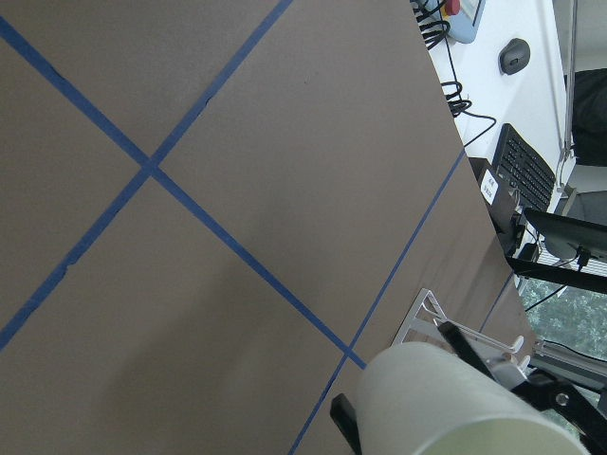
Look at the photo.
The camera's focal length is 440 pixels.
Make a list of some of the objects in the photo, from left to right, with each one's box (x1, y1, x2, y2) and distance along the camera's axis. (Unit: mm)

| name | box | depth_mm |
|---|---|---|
| black keyboard | [492, 123, 556, 211] | 1132 |
| black computer mouse | [499, 38, 530, 75] | 1002 |
| black monitor | [506, 209, 607, 294] | 974 |

